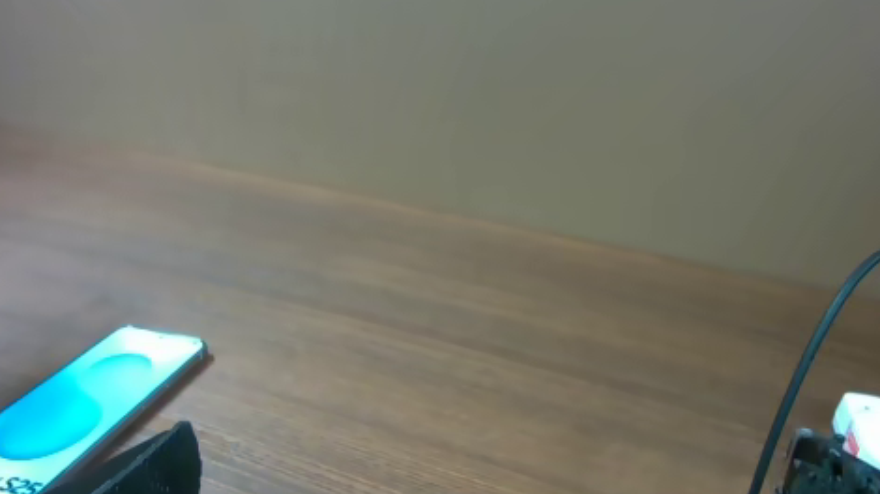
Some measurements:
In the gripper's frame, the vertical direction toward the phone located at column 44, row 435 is down.
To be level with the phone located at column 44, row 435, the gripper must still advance 17.3 cm.
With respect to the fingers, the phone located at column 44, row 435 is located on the left.
